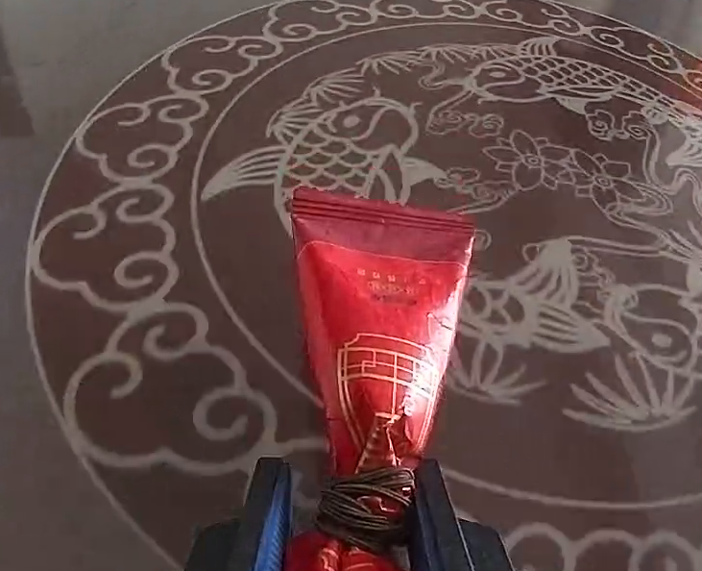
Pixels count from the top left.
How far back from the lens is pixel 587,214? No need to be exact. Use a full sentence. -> The z-distance from the camera to pixel 587,214 is 19 cm.
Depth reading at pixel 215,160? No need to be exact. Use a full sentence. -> Looking through the camera, pixel 215,160 is about 20 cm away.
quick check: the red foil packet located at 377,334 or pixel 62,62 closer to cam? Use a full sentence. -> In the comparison between the red foil packet located at 377,334 and pixel 62,62, the closer to the camera is the red foil packet located at 377,334.
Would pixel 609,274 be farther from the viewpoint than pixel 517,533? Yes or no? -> Yes
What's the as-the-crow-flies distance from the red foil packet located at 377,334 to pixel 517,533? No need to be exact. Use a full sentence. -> From the red foil packet located at 377,334 to pixel 517,533 it is 6 cm.
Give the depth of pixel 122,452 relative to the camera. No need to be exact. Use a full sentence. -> The distance from the camera to pixel 122,452 is 13 cm.
